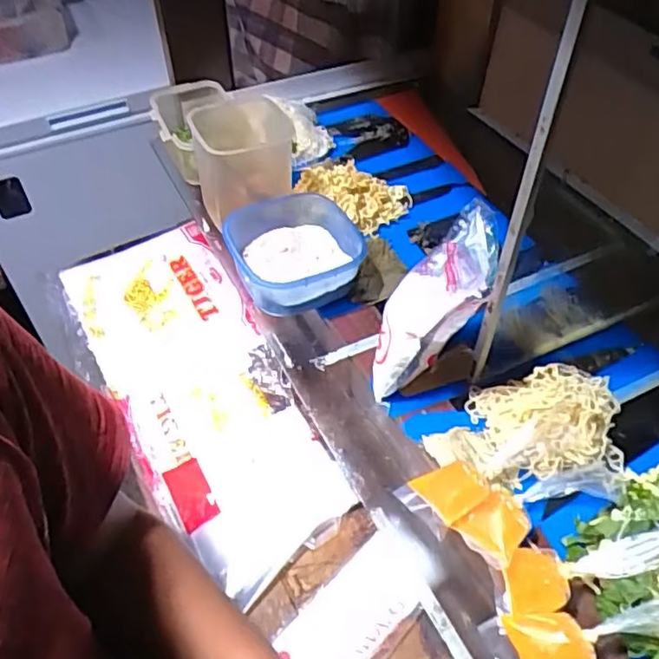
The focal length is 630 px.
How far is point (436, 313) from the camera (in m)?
0.48
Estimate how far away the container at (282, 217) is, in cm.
62.3
